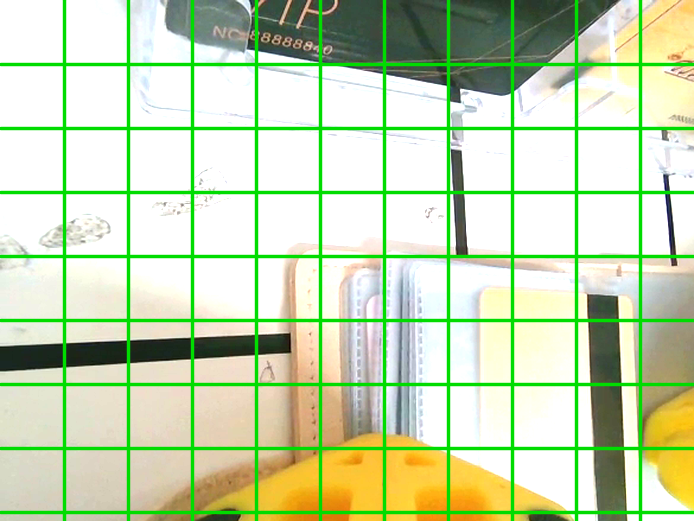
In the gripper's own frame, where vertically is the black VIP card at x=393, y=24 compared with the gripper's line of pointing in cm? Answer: Up: 7.8 centimeters.
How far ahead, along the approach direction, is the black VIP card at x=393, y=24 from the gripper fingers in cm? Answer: ~4.1 centimeters.
